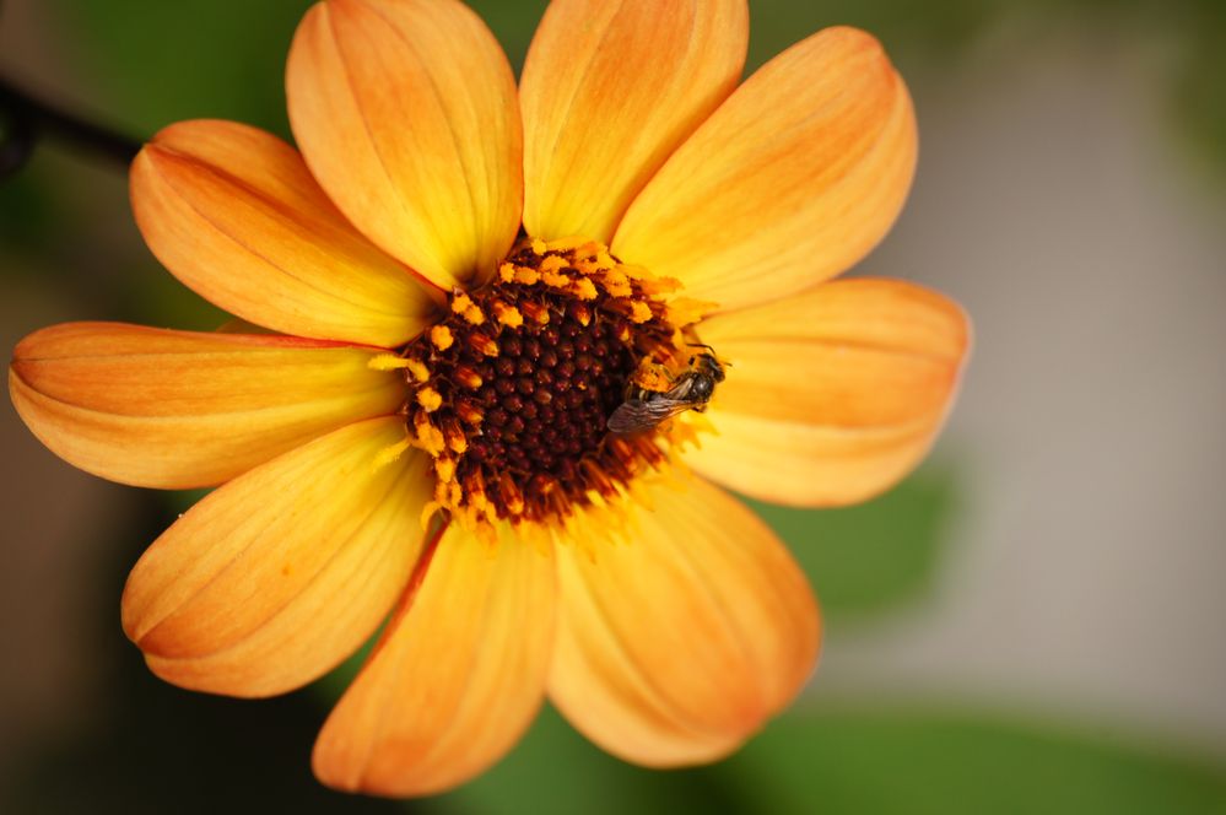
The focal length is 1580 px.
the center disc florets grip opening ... 0.020 m.
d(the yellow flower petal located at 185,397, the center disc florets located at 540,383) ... 0.024 m.
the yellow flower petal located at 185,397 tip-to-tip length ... 0.023 m.
